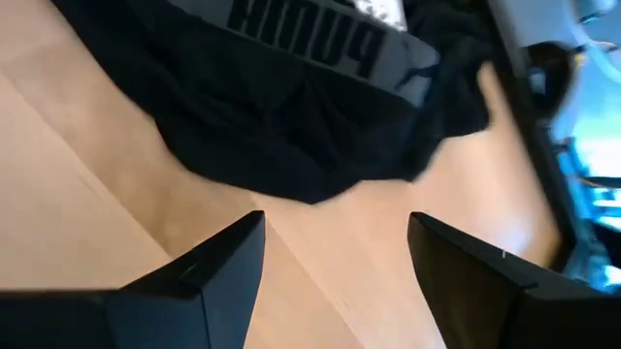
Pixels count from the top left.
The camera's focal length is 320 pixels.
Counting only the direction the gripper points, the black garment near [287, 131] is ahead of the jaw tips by 2.4 inches.
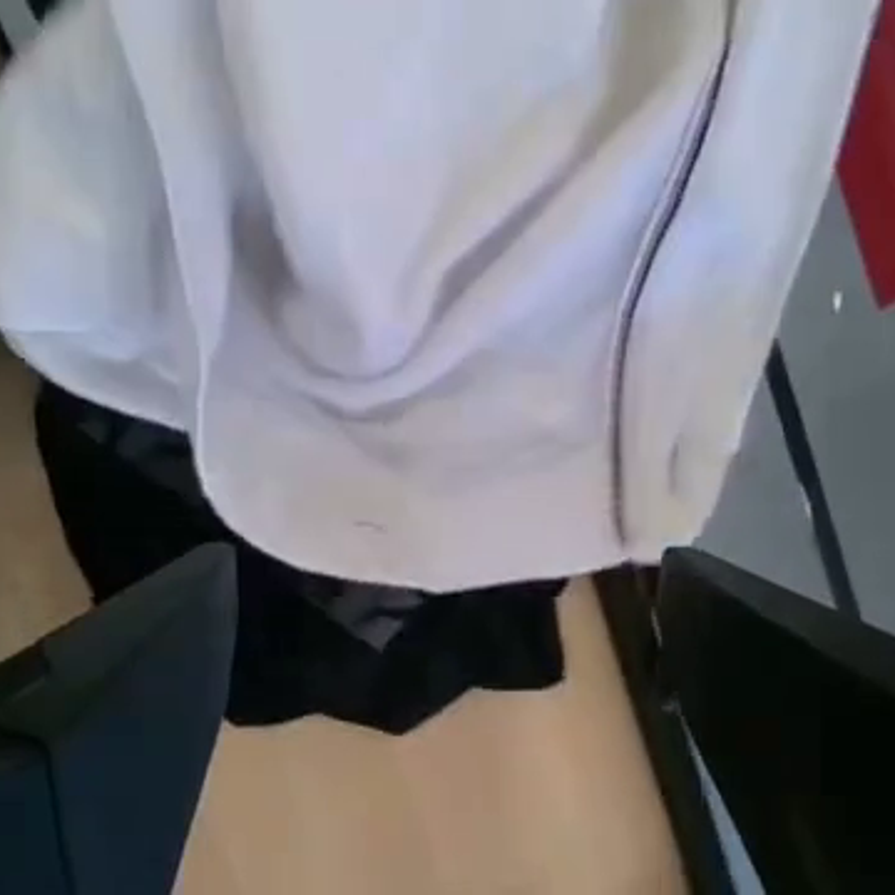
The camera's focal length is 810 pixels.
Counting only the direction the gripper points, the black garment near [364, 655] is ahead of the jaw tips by 8.0 inches.
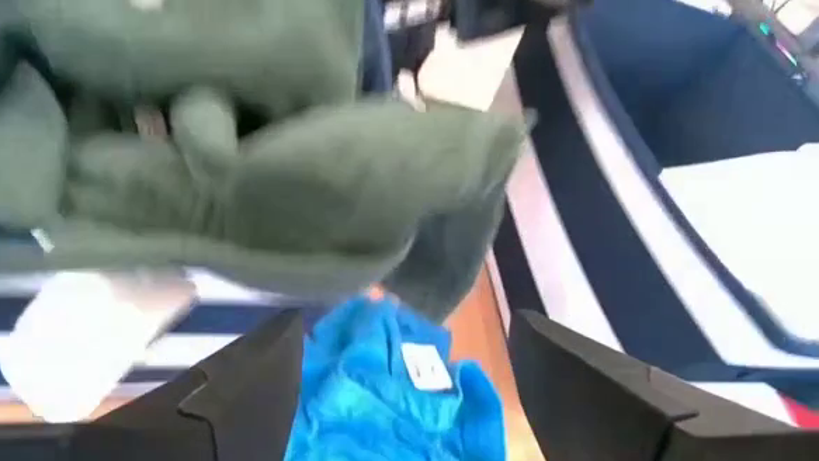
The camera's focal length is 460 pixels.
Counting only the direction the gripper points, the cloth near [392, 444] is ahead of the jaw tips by 7.8 inches.
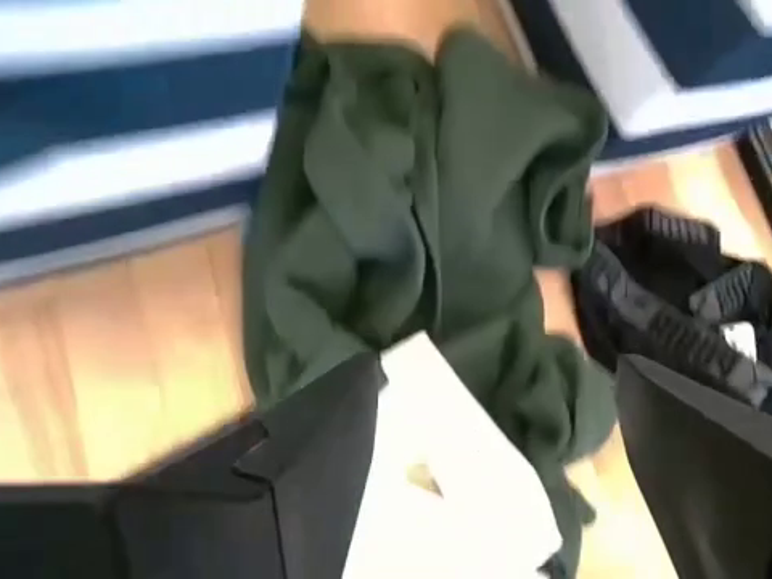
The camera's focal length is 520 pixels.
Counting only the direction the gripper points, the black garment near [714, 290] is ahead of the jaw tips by 13.1 inches.
